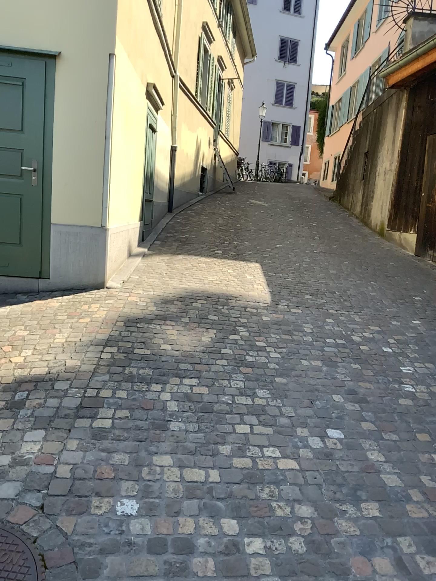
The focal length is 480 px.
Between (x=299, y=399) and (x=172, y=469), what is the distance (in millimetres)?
1109

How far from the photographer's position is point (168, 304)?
4.66m

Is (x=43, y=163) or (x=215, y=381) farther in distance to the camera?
(x=43, y=163)

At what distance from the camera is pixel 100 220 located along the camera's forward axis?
484cm

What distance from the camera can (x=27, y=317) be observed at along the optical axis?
4.13 m

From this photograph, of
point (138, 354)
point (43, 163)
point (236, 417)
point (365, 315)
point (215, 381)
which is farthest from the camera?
point (365, 315)

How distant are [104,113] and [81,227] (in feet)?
3.71

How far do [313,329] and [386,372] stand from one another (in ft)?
2.96

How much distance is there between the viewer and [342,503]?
2.23 m

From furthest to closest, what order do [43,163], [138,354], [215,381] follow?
[43,163], [138,354], [215,381]

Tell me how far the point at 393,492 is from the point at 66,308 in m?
3.12

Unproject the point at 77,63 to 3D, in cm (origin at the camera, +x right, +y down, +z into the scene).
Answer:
(-134, -213, 458)

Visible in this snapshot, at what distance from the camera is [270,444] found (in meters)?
2.63

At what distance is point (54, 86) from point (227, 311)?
2.67 meters

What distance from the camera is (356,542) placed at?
202 centimetres

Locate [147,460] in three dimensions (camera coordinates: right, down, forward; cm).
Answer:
(-35, 85, 239)

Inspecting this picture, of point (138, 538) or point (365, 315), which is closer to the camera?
point (138, 538)

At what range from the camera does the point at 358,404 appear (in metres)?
3.16

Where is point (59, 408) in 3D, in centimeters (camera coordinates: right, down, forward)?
(-91, 68, 276)

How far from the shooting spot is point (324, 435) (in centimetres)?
276

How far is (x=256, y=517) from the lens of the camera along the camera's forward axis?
210 centimetres

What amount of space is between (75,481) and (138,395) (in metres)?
0.83

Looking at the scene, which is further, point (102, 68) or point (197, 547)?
point (102, 68)
